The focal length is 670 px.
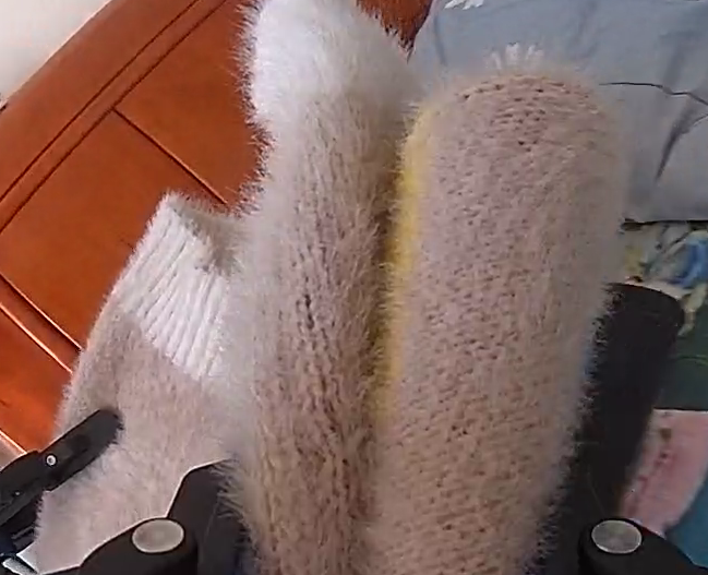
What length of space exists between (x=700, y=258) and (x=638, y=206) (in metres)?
0.112

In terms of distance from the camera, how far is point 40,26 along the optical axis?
901 mm

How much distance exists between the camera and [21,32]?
0.887 m

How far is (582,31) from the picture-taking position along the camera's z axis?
0.736 meters

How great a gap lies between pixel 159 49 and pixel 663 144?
25.96 inches

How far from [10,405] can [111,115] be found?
0.403 metres

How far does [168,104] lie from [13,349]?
1.251 ft

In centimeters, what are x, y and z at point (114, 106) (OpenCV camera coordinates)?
(-32.1, -23.6, 82.7)

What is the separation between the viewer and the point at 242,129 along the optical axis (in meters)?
0.866

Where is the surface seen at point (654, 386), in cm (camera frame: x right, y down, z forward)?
(15.5, 5.4, 32.1)

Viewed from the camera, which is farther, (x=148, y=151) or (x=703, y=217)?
(x=148, y=151)

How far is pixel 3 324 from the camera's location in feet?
2.521

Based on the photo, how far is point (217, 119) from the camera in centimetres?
85.9

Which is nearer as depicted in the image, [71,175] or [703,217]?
[703,217]

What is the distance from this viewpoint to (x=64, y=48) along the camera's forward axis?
836 mm

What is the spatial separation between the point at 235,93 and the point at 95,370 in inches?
24.16

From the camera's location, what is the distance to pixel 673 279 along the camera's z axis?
64.5cm

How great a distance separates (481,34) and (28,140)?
60.7cm

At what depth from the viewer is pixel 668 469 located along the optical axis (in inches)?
17.95

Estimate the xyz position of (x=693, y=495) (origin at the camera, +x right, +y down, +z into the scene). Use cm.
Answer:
(25.8, 16.5, 45.1)
